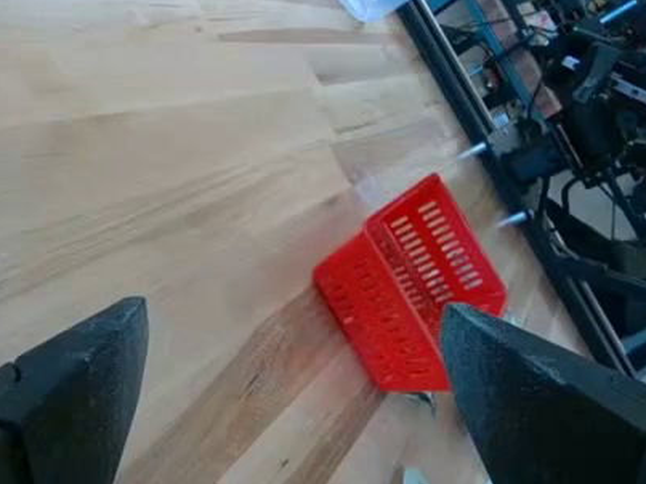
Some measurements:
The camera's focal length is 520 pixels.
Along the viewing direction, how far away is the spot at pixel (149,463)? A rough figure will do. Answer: 0.20 meters
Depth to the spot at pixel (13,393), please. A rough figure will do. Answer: 0.06 meters
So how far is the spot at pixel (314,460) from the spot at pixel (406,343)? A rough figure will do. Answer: 0.09 meters
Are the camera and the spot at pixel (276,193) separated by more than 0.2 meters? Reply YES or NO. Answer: YES
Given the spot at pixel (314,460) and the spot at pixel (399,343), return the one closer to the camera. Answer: the spot at pixel (314,460)
